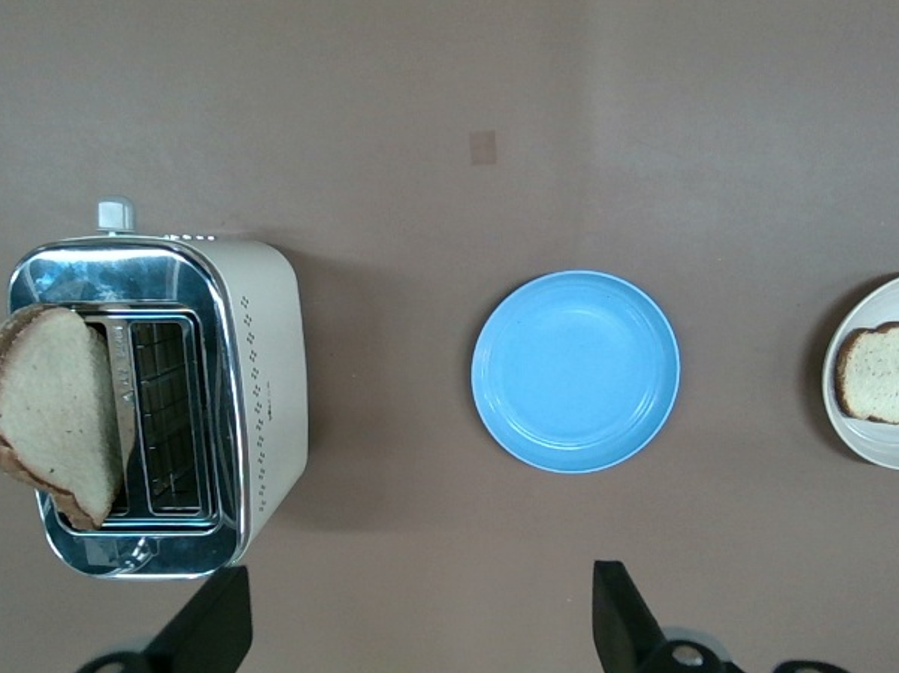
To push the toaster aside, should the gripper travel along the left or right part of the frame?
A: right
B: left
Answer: B
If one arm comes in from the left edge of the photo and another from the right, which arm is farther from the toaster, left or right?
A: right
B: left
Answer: A
